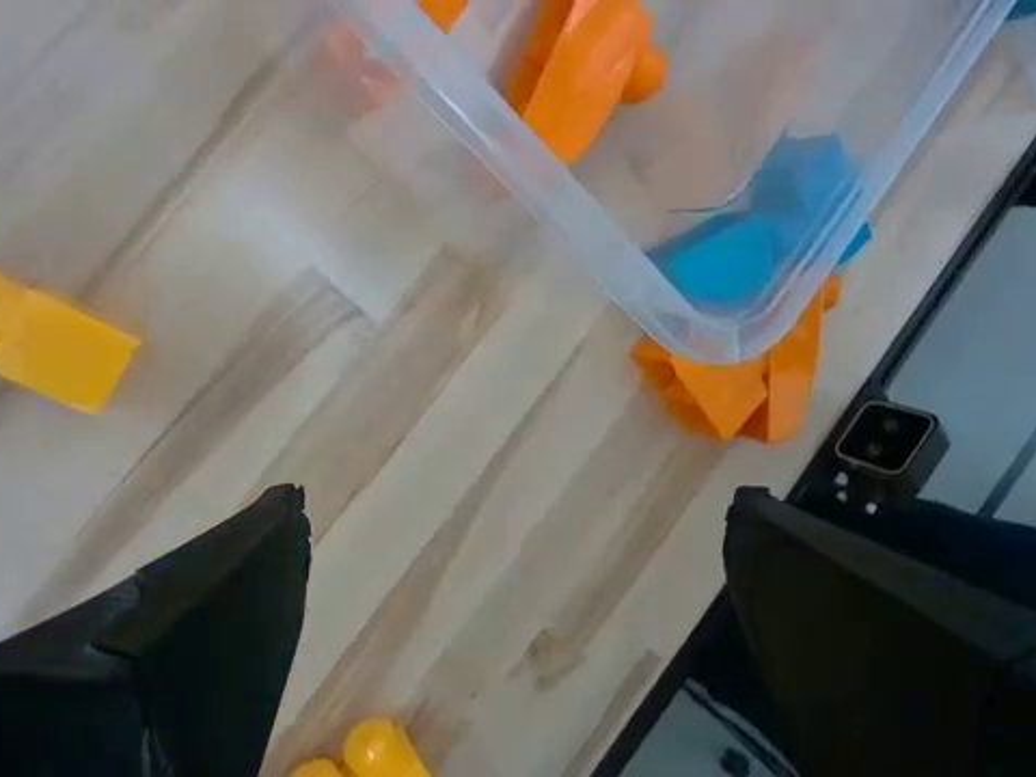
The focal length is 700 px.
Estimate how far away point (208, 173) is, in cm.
27.0
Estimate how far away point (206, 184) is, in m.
0.270
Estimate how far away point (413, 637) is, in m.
0.348
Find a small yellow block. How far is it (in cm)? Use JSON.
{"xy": [59, 352], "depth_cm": 23.6}
